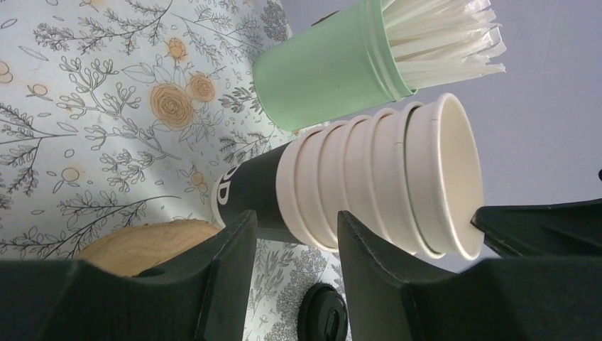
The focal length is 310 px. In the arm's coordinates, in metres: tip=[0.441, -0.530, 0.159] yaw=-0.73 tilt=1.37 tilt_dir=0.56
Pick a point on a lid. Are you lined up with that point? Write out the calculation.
Lid: at (322, 320)
Spot straight below the gripper: (198, 227)
Error right in the picture ≈ 0.206 m
Error up in the picture ≈ -0.072 m
Picture right, in the arm's axes = (cos(yaw), sin(yaw)) = (cos(-0.73), sin(-0.73)) = (0.745, -0.667)
Picture up, in the arm's axes = (-sin(yaw), cos(yaw)) = (0.667, 0.745)
Move = error right × picture right + error up × picture up = 0.206 × (0.745, -0.667) + (-0.072) × (0.667, 0.745) = (0.105, -0.191) m
Goal = tip + move = (0.441, -0.530) + (0.105, -0.191) = (0.546, -0.721) m
Distance to move = √(0.105² + (-0.191)²) = 0.218 m
Lined up (within 0.02 m)? 0.218 ≥ 0.02, so no
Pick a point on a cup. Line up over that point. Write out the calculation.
Cup: at (326, 76)
Spot straight below the gripper: (198, 227)
Error right in the picture ≈ 0.100 m
Error up in the picture ≈ 0.162 m
Picture right, in the arm's axes = (cos(yaw), sin(yaw)) = (cos(-0.73), sin(-0.73)) = (0.745, -0.667)
Picture up, in the arm's axes = (-sin(yaw), cos(yaw)) = (0.667, 0.745)
Move = error right × picture right + error up × picture up = 0.100 × (0.745, -0.667) + 0.162 × (0.667, 0.745) = (0.183, 0.054) m
Goal = tip + move = (0.441, -0.530) + (0.183, 0.054) = (0.624, -0.476) m
Distance to move = √(0.183² + 0.054²) = 0.191 m
Lined up to begin with (within 0.02 m)? 0.191 ≥ 0.02, so no
